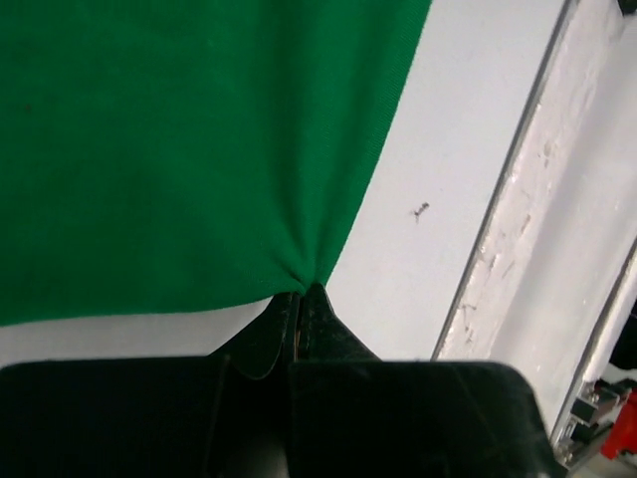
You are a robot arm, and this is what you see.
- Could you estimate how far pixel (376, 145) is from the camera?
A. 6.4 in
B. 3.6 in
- A
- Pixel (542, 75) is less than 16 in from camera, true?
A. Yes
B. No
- A
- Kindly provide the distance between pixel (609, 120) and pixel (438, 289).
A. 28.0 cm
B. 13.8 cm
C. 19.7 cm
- A
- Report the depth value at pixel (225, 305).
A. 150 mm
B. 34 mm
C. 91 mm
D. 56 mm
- A
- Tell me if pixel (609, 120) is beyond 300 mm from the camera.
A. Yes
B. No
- A
